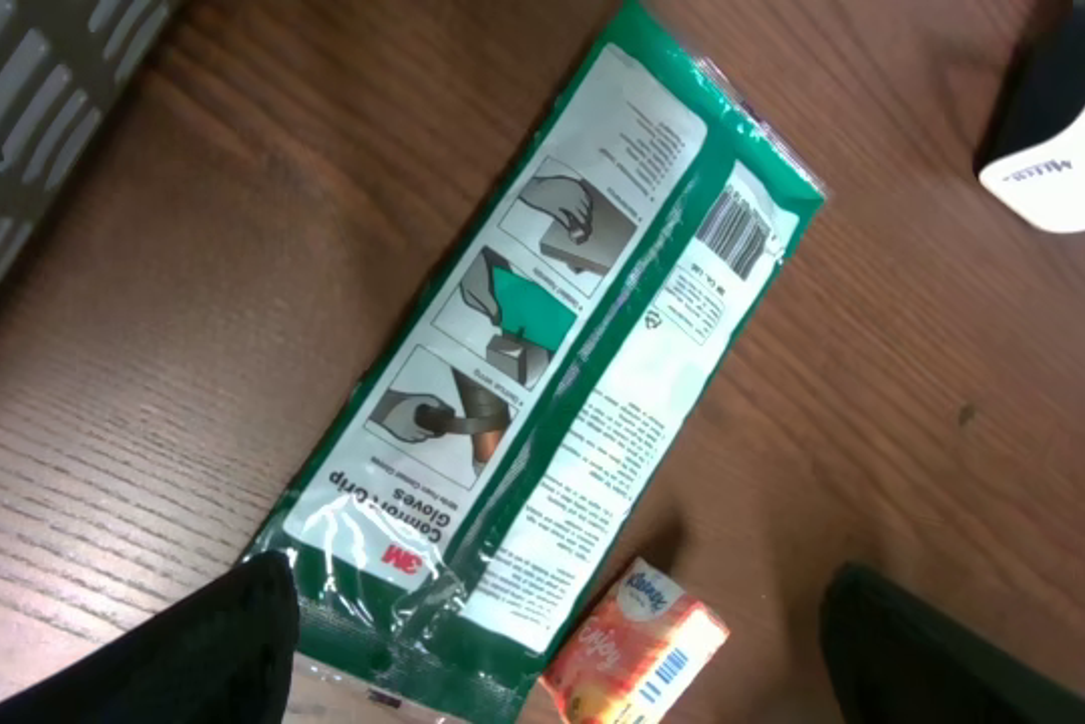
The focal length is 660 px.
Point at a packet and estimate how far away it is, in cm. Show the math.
Location: (449, 513)
Endpoints: (352, 675), (735, 99)
Apparent span = sqrt((735 - 352)**2 + (675 - 99)**2) = 692 px
Physical span ~ 30.2 cm
Distance from the camera = focal length * physical span / apparent span = 660 * 30.2 / 692 = 28.8 cm
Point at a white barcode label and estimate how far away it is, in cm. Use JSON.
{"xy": [734, 230], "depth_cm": 30.7}
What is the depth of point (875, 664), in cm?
8.0
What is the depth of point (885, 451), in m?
0.374
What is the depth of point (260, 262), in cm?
24.4
